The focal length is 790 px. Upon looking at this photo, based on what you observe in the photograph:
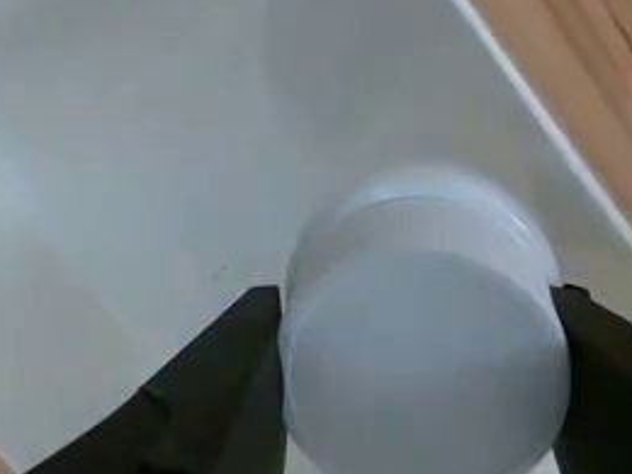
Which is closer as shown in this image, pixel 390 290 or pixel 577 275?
pixel 390 290

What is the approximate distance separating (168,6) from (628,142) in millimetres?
110

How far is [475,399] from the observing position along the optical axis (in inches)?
3.67

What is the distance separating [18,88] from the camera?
0.636 ft

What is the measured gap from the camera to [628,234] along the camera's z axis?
183 mm

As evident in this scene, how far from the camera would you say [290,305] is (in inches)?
3.72

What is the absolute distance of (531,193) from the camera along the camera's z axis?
0.601ft

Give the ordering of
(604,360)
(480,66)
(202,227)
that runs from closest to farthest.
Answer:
(604,360) < (480,66) < (202,227)

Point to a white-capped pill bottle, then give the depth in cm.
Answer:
[426,353], 9.2 cm

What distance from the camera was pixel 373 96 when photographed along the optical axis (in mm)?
180

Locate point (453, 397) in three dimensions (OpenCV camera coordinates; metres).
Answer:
(0.016, 0.019, 0.093)

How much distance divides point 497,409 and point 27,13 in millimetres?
149

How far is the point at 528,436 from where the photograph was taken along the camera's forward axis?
0.308 ft

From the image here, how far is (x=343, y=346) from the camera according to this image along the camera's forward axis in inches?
3.66

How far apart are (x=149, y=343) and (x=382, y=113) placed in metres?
0.09

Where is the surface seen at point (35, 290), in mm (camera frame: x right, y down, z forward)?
(-74, 14, 214)

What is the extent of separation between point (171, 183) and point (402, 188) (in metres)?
0.11

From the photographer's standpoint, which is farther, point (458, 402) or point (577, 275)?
point (577, 275)
